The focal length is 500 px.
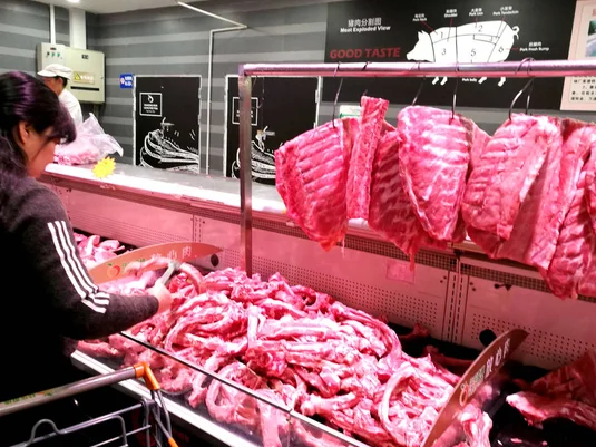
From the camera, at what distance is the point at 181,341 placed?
2.13 metres

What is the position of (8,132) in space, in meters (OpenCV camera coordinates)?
(-0.88, -0.28, 1.51)

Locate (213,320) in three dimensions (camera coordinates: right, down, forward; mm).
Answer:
(-366, 419, 2179)

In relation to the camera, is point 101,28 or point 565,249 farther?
point 101,28

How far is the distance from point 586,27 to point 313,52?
3.07m

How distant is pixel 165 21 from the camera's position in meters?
7.81

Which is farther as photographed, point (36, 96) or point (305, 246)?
point (305, 246)

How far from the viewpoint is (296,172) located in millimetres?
2138

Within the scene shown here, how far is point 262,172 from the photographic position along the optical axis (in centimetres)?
695

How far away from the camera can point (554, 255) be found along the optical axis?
63.2 inches

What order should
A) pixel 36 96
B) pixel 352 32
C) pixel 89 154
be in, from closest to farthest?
pixel 36 96
pixel 89 154
pixel 352 32

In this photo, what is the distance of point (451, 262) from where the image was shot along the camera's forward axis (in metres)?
2.10

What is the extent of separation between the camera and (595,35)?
14.8 ft

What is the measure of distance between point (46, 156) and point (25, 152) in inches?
3.2

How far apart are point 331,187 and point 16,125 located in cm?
116

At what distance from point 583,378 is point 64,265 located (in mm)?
1754

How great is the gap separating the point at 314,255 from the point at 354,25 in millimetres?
4367

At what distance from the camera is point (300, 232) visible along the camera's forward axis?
99.3 inches

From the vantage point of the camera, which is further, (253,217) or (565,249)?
(253,217)

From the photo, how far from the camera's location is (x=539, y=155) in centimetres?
162

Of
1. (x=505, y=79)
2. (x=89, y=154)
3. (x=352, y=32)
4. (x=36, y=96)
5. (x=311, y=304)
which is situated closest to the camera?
(x=36, y=96)

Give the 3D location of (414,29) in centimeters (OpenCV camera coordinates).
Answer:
(129, -214, 555)

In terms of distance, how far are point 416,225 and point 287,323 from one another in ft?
2.20
